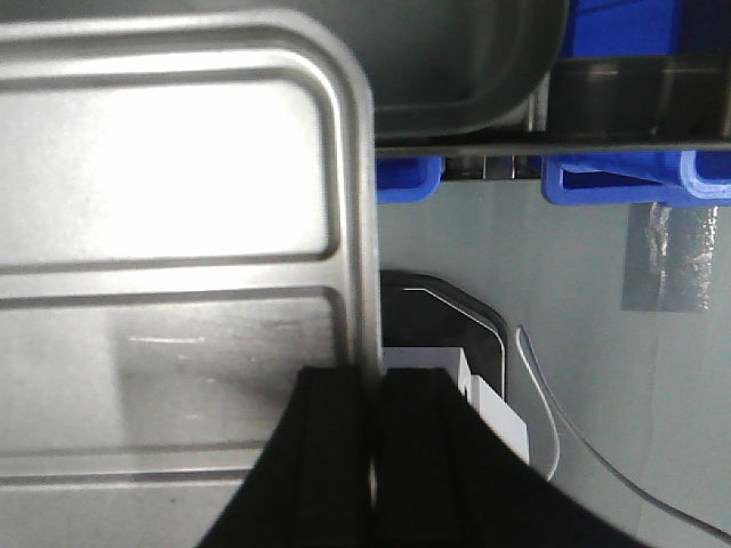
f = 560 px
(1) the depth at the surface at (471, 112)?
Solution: 8.0 inches
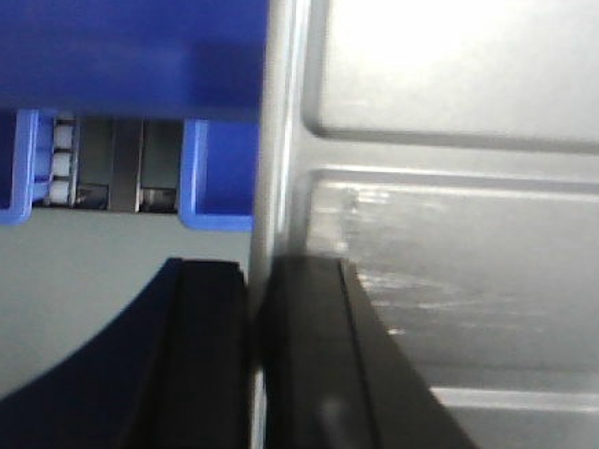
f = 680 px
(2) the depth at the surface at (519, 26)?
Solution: 4.6 inches
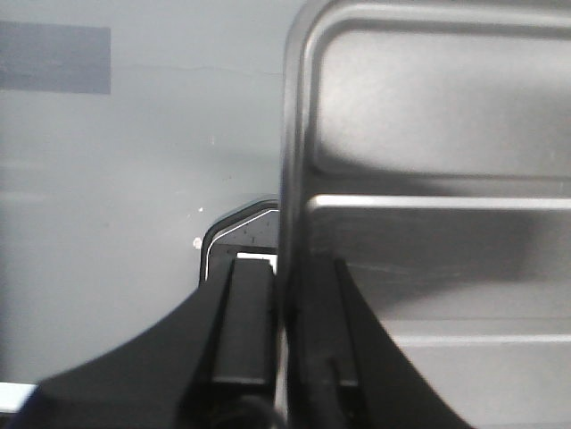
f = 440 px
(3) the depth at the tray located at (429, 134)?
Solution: 5.4 inches
